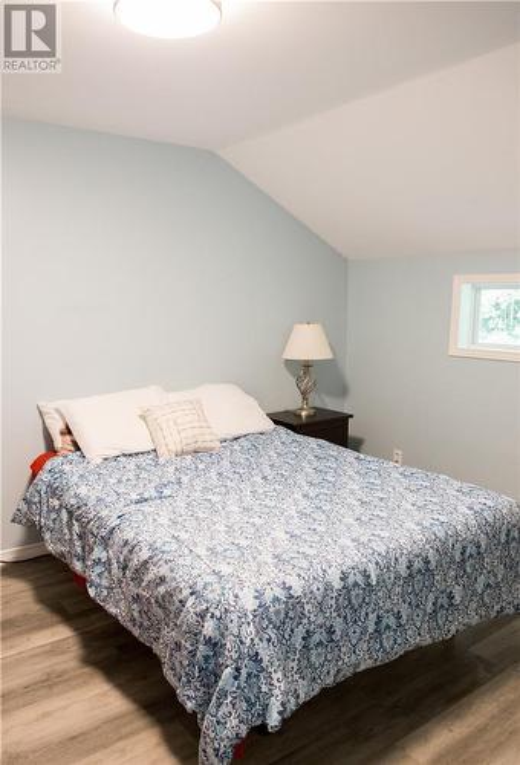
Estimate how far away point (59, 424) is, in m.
3.162
